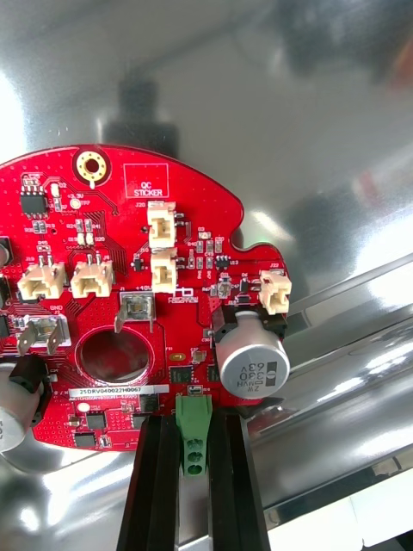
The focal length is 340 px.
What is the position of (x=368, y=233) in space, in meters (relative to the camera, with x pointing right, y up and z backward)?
(0.056, 0.011, -0.110)

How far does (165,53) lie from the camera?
0.084 metres

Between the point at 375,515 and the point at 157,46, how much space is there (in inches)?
8.78

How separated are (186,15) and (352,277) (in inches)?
3.63

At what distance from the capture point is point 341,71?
3.62 inches

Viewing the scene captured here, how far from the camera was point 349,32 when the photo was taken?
8.9 cm

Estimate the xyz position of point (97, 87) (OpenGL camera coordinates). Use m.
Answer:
(-0.025, 0.046, -0.085)

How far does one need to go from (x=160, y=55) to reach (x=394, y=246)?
94 mm

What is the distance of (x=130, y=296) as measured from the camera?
89 mm

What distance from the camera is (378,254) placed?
11.4cm

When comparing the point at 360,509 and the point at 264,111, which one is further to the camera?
the point at 360,509

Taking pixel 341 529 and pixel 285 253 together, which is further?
pixel 341 529

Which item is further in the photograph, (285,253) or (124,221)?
(285,253)

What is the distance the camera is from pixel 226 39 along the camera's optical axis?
8.5 cm

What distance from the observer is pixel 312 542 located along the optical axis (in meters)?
0.168

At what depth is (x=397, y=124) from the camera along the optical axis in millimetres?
99

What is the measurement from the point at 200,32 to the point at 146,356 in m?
0.088

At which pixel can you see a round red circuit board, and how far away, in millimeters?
(129,284), 88 millimeters
